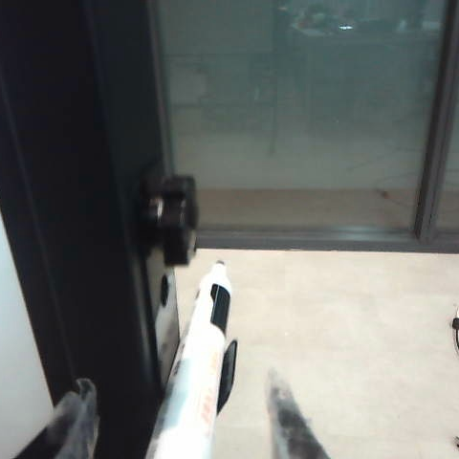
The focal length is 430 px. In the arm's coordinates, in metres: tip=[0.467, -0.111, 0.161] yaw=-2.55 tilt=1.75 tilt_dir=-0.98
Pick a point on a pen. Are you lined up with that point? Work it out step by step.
Pen: at (196, 379)
Spot straight below the gripper: (184, 450)
Error right in the picture: about 0.001 m
Error up in the picture: about 0.021 m
Picture right, in the arm's axes = (cos(yaw), sin(yaw)) = (cos(-2.55), sin(-2.55)) = (-0.830, -0.558)
Picture up, in the arm's axes = (-sin(yaw), cos(yaw)) = (0.558, -0.830)
Move = error right * picture right + error up * picture up = 0.001 * (-0.830, -0.558) + 0.021 * (0.558, -0.830) = (0.011, -0.018) m
Goal = tip + move = (0.467, -0.111) + (0.011, -0.018) = (0.478, -0.129) m
Length of the move = sqrt(0.011^2 + (-0.018)^2) = 0.021 m
Lined up (within 0.02 m)? 0.021 >= 0.02, so no
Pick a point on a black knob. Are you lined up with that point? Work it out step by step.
Black knob: at (170, 217)
Spot straight below the gripper: (184, 450)
Error right in the picture: about -0.003 m
Error up in the picture: about 0.019 m
Picture right, in the arm's axes = (cos(yaw), sin(yaw)) = (cos(-2.55), sin(-2.55)) = (-0.830, -0.558)
Picture up, in the arm's axes = (-sin(yaw), cos(yaw)) = (0.558, -0.830)
Move = error right * picture right + error up * picture up = -0.003 * (-0.830, -0.558) + 0.019 * (0.558, -0.830) = (0.013, -0.014) m
Goal = tip + move = (0.467, -0.111) + (0.013, -0.014) = (0.480, -0.125) m
Length of the move = sqrt(0.013^2 + (-0.014)^2) = 0.019 m
Lined up (within 0.02 m)? 0.019 < 0.02, so yes
